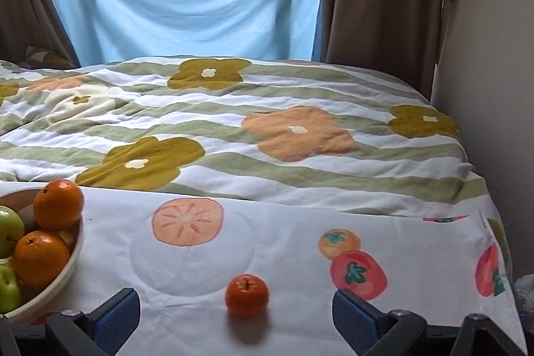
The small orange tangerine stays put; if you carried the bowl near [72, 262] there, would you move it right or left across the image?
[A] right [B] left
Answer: A
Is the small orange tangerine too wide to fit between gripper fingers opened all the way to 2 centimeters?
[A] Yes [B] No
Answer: A
